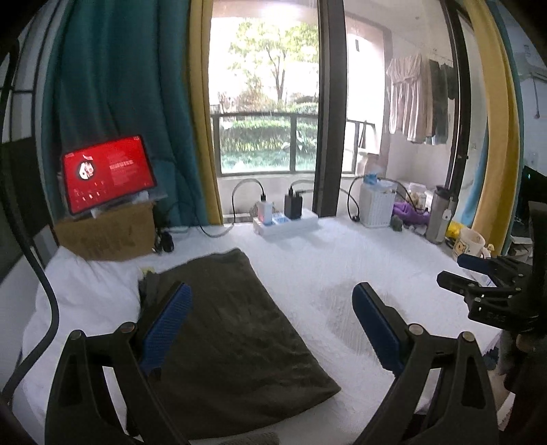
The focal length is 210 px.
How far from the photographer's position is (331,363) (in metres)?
0.245

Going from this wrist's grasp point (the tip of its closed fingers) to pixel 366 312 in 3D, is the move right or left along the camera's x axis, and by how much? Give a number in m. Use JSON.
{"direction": "right", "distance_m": 0.046}

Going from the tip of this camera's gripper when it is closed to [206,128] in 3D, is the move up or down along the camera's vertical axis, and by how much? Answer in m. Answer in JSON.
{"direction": "up", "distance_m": 0.264}

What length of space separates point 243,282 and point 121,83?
23.22 inches

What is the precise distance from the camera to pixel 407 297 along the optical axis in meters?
0.346

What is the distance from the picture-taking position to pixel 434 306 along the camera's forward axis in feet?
1.023

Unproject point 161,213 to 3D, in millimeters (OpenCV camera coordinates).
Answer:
(-324, -33, 551)

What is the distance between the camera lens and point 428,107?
1048 mm

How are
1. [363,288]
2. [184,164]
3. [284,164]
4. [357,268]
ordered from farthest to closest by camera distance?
1. [284,164]
2. [184,164]
3. [357,268]
4. [363,288]

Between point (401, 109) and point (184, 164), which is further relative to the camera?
point (401, 109)

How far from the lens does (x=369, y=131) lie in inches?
84.92

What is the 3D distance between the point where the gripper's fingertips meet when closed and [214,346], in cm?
19.3

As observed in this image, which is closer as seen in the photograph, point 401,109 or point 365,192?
point 365,192

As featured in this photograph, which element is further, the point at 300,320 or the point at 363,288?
the point at 300,320

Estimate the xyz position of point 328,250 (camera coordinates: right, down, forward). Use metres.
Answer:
(0.140, 0.064, 0.510)

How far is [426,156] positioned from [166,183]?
2699 millimetres

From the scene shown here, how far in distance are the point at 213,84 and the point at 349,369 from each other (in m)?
2.184

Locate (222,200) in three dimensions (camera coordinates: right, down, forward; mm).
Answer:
(-493, -247, 2017)

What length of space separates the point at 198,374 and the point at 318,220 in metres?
0.535

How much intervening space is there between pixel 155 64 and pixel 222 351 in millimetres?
589

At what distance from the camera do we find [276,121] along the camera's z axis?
6.291ft

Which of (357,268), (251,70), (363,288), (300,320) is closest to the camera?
(363,288)

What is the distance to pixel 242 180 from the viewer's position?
2.028 m

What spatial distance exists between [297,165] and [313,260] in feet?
6.109

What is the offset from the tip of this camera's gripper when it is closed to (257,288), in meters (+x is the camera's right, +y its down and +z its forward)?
(-0.026, 0.079, 0.235)

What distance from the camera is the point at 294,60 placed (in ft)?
5.163

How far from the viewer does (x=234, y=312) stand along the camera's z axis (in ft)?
1.025
